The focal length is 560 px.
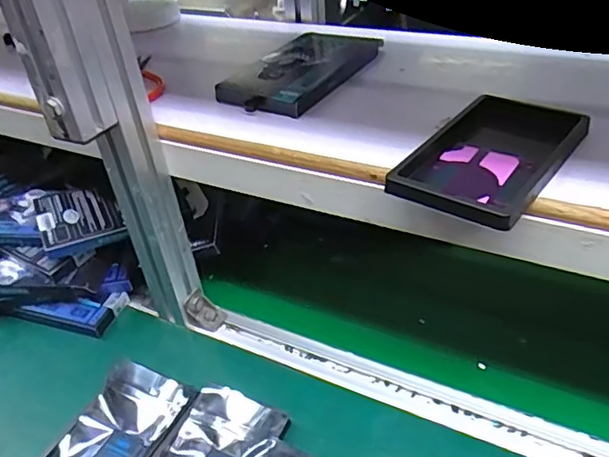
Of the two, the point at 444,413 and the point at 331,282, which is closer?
the point at 444,413

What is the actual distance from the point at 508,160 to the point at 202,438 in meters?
0.359

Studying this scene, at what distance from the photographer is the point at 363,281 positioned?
2.430 feet

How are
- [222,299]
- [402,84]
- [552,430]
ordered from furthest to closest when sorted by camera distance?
[222,299]
[402,84]
[552,430]

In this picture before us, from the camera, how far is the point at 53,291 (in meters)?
0.642

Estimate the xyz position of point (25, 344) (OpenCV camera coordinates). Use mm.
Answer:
(-314, 131, 636)

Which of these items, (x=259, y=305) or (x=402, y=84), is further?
(x=259, y=305)

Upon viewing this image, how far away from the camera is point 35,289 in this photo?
64.1 centimetres

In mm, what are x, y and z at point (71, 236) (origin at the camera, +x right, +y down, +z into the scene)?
(-258, 8, 625)

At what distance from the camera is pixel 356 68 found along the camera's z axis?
1.909 ft

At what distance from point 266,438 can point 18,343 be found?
1.079ft

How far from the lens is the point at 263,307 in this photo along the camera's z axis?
73.2cm

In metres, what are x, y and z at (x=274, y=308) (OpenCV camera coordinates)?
(-0.039, 0.105, 0.735)

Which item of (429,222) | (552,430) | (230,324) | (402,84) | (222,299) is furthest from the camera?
(222,299)

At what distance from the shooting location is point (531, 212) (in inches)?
15.34

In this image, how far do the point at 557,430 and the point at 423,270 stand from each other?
0.884 ft

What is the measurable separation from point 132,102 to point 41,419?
0.332 m

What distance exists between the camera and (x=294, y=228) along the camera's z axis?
0.740m

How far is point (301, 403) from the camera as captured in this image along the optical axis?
0.558 metres

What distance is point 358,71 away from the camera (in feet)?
1.893

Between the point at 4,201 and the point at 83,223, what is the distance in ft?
0.489

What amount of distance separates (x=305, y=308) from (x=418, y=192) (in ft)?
1.247

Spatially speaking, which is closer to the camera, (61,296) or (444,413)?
(444,413)
